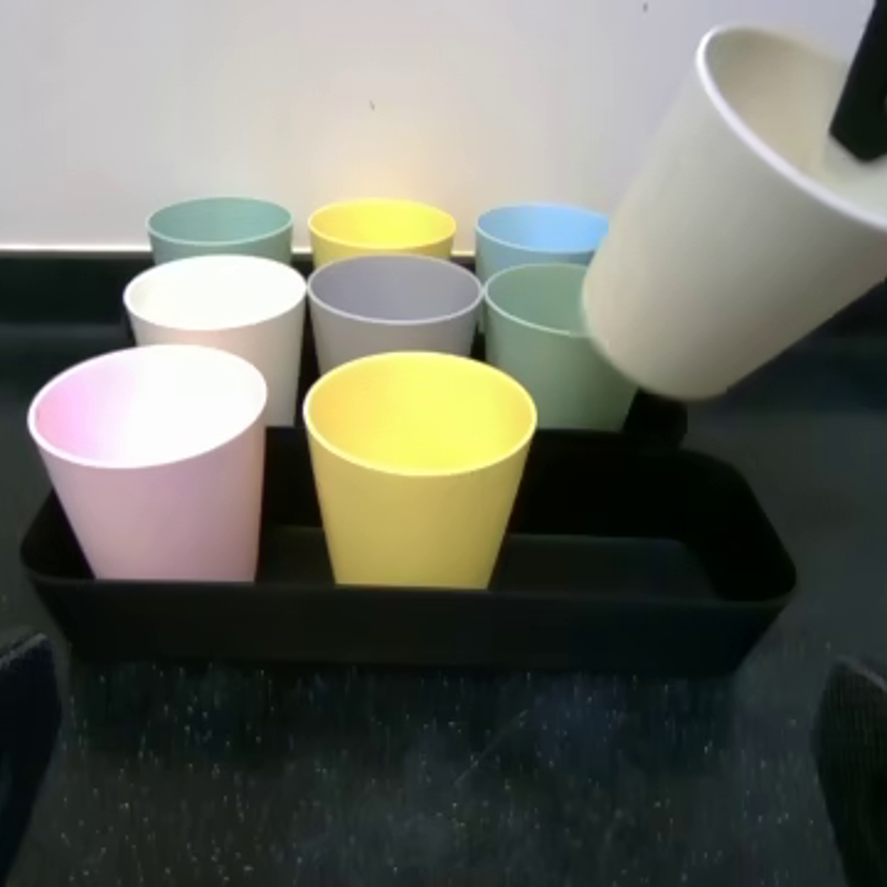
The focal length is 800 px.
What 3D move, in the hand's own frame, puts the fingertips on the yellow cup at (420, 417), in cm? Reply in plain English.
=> In the end effector's own frame, reaching the yellow cup at (420, 417) takes a move of 0.3 centimeters to the left, 4.7 centimeters down and 19.5 centimeters forward.
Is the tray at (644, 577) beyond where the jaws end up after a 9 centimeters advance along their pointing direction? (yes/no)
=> Yes
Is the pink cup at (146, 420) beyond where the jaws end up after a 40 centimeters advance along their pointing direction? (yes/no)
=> No
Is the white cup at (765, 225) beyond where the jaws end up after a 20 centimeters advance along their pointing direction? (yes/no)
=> No
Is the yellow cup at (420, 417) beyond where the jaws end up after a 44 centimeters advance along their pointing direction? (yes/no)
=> No
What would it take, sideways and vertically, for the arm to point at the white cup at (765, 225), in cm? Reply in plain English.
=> 7.6 centimeters to the right and 3.9 centimeters up, roughly.
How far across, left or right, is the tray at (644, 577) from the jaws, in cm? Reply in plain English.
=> It's 8.8 centimeters to the right.
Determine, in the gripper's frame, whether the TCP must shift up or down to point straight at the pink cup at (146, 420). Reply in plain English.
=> For pointing at the pink cup at (146, 420), the required vertical shift in the gripper frame is down.
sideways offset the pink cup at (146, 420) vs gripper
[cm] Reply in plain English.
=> About 10.2 centimeters to the left.
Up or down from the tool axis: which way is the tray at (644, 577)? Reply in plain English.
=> To aim directly at the tray at (644, 577), the end effector must shift, in its own frame, down.
